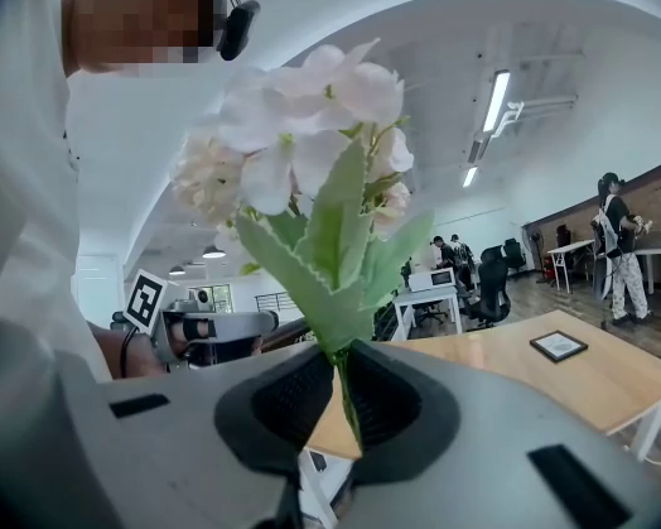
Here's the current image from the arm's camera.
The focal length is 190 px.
Would you say the surface at (488, 207) is behind the surface at (477, 140), depth-wise, from the camera's view? True or false? -> true
Check whether the surface at (424, 182) lies at a greater depth than the surface at (471, 107). True or false? -> true
Give the depth of the surface at (434, 285) relative to the camera. -> 238 cm
How far is it from the surface at (471, 107) over to the surface at (472, 217)? -> 355 cm
The surface at (418, 307) closer than the surface at (472, 217)? True or false? -> true
What's the straight distance from the surface at (434, 285) over to the surface at (477, 140)? -> 249 cm
Work out how far the surface at (488, 207) is from the surface at (424, 182). -> 214 cm
